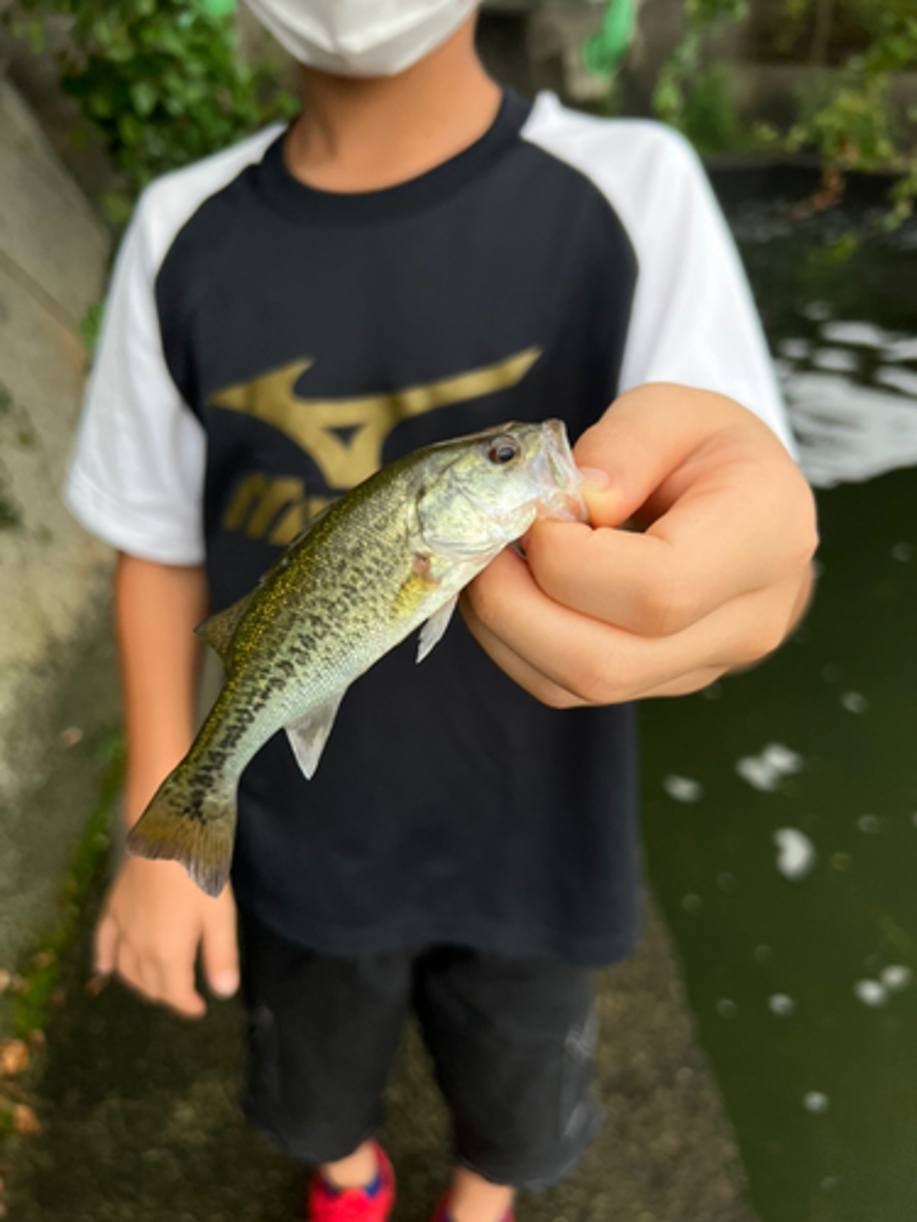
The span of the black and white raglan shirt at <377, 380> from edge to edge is 40.6cm.
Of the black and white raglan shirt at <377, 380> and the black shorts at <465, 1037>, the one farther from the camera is the black shorts.
